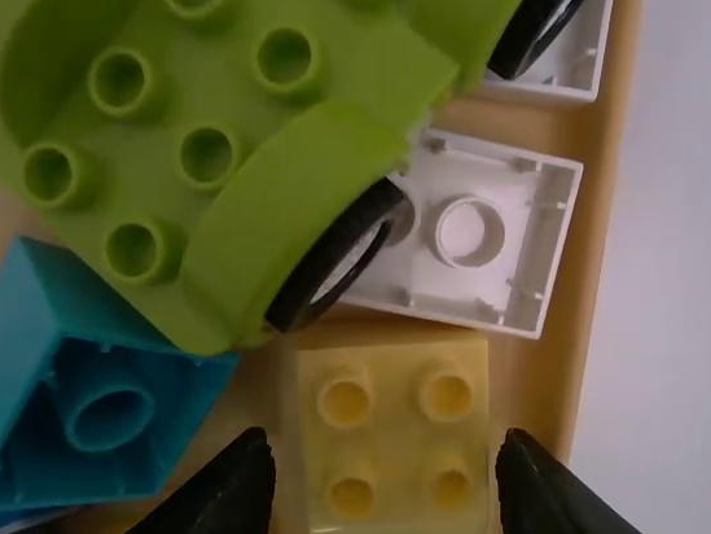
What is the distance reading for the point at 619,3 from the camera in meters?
0.08

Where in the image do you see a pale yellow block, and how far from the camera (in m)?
(398,443), 0.083 m

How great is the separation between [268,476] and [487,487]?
0.129 ft

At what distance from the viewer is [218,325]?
0.229 ft

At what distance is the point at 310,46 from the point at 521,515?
0.08 m

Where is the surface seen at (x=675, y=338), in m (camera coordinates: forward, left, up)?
(0.105, -0.069, -0.016)

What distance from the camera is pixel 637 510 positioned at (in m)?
0.11

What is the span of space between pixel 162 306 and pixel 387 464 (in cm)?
4.4

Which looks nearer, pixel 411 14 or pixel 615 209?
pixel 411 14

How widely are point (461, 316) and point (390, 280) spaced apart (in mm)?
14

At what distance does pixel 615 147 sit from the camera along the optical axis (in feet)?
0.28

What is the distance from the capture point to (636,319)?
104 mm

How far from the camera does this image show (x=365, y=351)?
0.08m

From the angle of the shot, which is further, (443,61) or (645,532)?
(645,532)

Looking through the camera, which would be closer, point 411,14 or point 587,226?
point 411,14

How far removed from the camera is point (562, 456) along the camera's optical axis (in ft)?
0.31

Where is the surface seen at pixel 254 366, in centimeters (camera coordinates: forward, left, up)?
(10.3, 2.0, -2.0)

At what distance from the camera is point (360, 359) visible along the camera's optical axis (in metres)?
0.08
